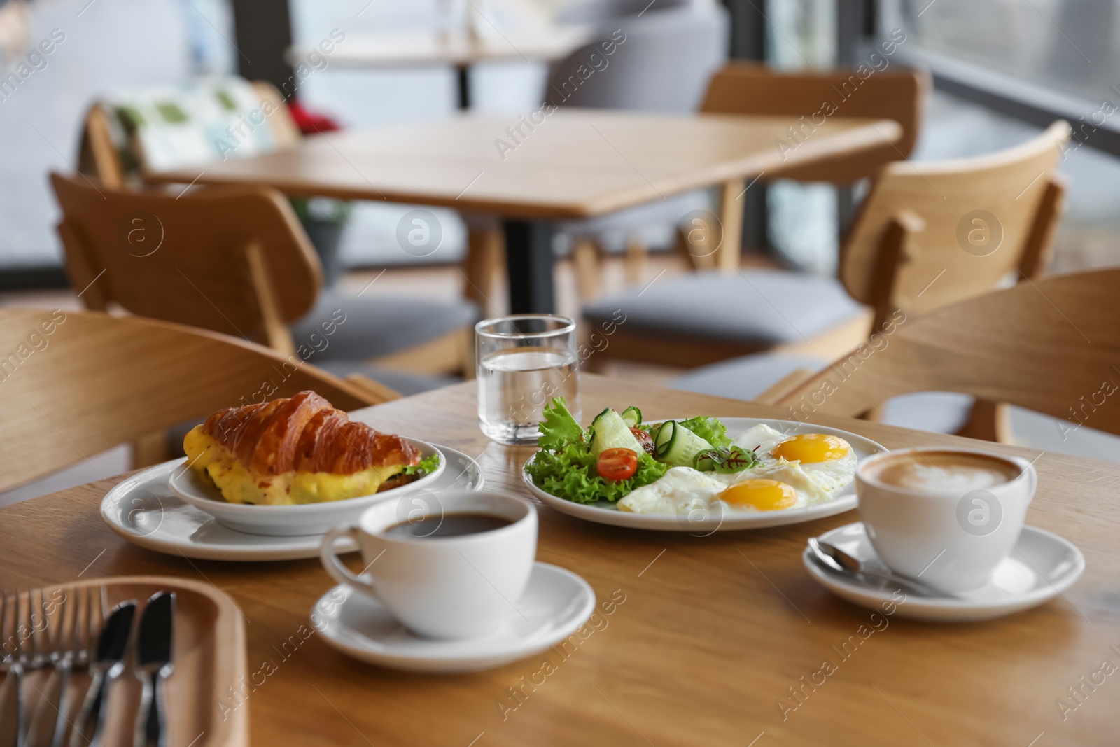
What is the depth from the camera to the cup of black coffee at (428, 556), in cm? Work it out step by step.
Opposite edges: (321, 561), (534, 561)
Real span across the view: about 10.1 cm
Apparent span = 534 - 321 = 213 px
Focal length: about 1180 px
Depth = focal length * real span / apparent span = 1180 * 10.1 / 213 = 56.0 cm
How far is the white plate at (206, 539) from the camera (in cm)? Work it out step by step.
Opposite edges: (100, 508), (482, 487)
Real span across the view: about 24.5 cm
Apparent span = sqrt((482 - 100)^2 + (508 - 487)^2) = 383 px
Depth = focal length * real span / apparent span = 1180 * 24.5 / 383 = 75.5 cm
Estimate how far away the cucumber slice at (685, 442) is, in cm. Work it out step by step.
Opposite edges: (665, 421), (708, 449)
Real span across the view: about 3.4 cm
Apparent span = sqrt((708 - 665)^2 + (449 - 421)^2) = 51 px
Depth = focal length * real span / apparent span = 1180 * 3.4 / 51 = 78.7 cm
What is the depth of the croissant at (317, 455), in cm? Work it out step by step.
Opposite edges: (197, 474), (406, 440)
Real span across the view: about 12.8 cm
Apparent span = sqrt((406 - 197)^2 + (474 - 440)^2) = 212 px
Depth = focal length * real span / apparent span = 1180 * 12.8 / 212 = 71.2 cm
